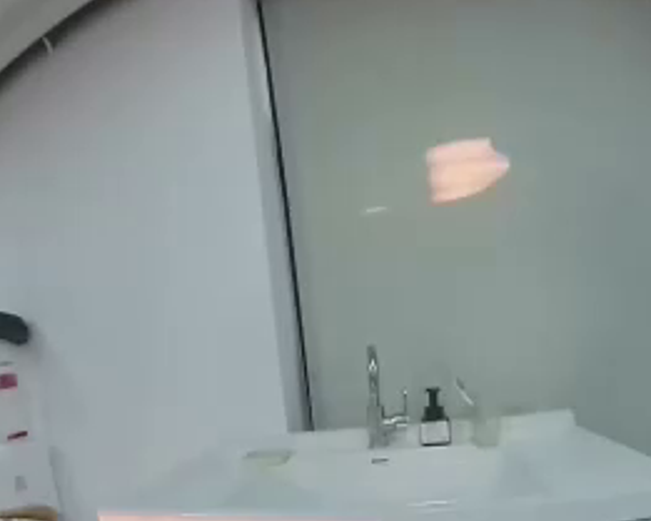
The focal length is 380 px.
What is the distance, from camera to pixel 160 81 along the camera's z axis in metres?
1.338

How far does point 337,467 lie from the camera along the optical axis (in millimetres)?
740

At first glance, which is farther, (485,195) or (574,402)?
(485,195)

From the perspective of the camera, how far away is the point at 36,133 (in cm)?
148.6

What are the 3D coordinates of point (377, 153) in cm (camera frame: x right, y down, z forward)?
(16.4, -34.1, 124.6)

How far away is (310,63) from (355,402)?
3.876ft

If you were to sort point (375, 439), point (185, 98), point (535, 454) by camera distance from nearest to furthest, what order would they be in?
point (535, 454) → point (375, 439) → point (185, 98)

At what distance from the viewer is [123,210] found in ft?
4.096

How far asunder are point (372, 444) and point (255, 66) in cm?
131.1

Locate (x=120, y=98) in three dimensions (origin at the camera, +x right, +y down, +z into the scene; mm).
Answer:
(-746, -661, 1374)

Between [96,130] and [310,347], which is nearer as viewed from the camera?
[310,347]

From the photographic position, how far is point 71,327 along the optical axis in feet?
3.967

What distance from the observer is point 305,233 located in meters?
1.237

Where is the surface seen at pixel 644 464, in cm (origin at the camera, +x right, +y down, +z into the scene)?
(57.5, 30.2, 48.6)

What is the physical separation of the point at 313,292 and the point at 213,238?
345 mm

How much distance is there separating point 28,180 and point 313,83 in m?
1.225

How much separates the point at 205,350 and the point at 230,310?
14.3 cm

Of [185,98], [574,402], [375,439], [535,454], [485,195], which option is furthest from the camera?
[185,98]

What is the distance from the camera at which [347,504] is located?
0.486 meters

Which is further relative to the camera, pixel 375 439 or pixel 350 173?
pixel 350 173

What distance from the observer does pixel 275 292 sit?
1081 millimetres

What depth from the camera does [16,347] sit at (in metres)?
1.190

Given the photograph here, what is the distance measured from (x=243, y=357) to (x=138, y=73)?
3.818 feet
